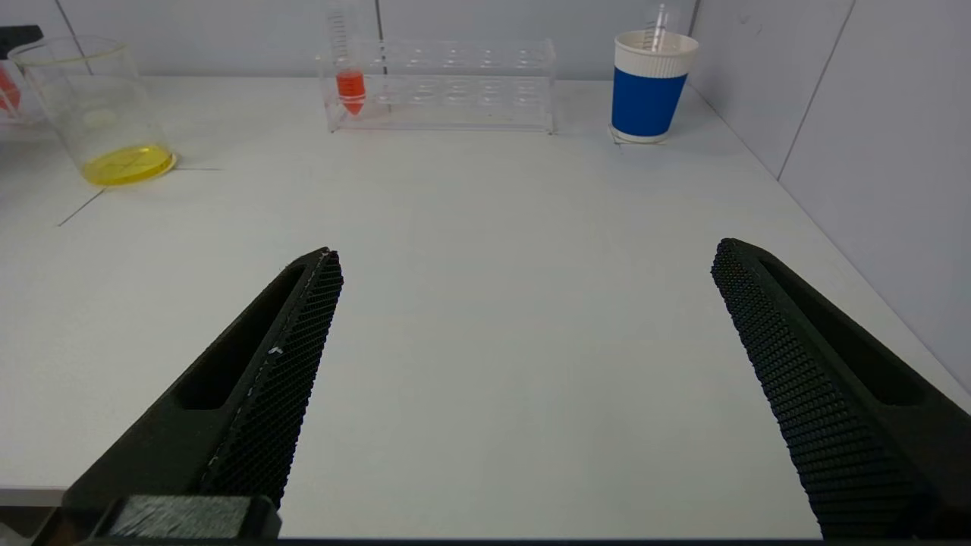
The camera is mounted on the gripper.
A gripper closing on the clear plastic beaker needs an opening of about 7.5cm.
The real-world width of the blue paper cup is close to 6.4cm.
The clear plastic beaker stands 10.5cm high.
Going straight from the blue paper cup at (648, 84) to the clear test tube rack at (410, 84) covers 28.7cm.
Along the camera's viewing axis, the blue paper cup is 45.7cm out.
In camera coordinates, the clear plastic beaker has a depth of 38.3cm.
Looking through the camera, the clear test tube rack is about 59.7cm away.
